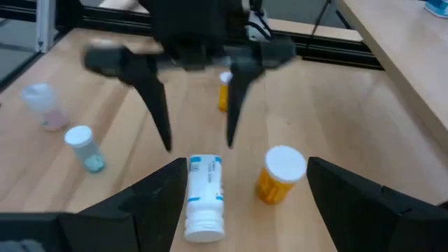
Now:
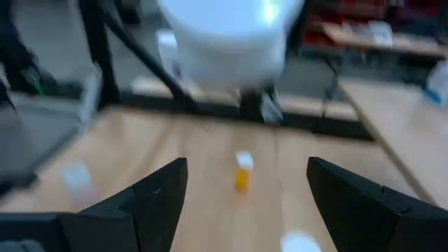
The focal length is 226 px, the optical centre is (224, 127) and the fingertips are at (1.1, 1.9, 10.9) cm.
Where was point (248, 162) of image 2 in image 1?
[227, 75]
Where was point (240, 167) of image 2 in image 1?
[221, 83]
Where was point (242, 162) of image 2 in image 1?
[223, 77]
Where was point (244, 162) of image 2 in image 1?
[224, 76]
